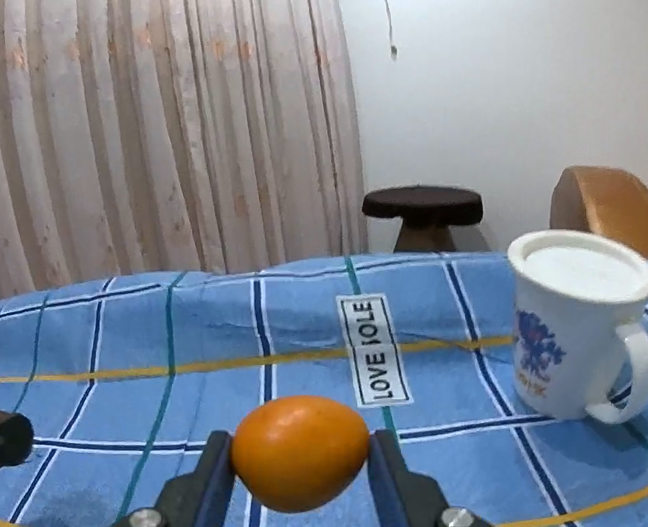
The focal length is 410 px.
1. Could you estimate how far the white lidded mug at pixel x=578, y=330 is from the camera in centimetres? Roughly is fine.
About 19cm.
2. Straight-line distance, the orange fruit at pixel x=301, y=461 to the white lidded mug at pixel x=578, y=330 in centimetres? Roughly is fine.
About 17cm.
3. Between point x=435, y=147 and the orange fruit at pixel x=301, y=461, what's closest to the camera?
The orange fruit at pixel x=301, y=461.
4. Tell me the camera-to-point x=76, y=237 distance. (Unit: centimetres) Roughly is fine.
About 113cm.
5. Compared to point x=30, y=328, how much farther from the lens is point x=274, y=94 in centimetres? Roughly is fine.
About 157cm.
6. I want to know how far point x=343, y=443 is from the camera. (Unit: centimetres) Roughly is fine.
About 10cm.
